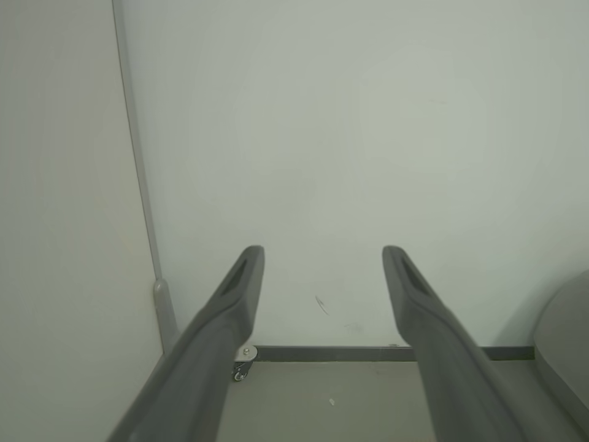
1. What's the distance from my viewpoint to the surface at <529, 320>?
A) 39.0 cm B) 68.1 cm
B)
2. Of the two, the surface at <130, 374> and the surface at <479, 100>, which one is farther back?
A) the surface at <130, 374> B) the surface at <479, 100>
A)
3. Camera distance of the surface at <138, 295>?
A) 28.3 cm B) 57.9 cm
B)
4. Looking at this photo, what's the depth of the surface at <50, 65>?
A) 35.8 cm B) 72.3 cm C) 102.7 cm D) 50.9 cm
A)
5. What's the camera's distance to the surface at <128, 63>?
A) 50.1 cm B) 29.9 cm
A)
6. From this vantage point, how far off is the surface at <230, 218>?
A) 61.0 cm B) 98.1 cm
A)
